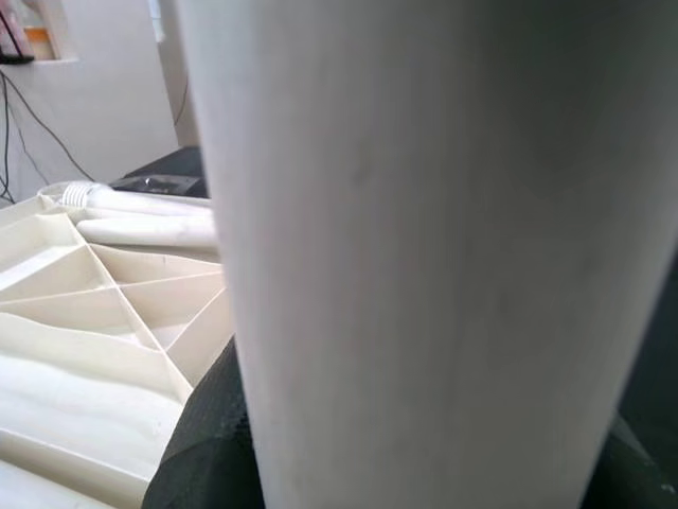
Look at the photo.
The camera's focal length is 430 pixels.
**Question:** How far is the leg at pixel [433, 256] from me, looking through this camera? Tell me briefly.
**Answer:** Around 44 mm.

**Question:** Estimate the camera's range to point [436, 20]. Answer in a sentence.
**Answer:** The depth is 36 mm.

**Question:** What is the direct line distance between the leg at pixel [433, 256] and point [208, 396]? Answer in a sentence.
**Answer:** I get 44 mm.

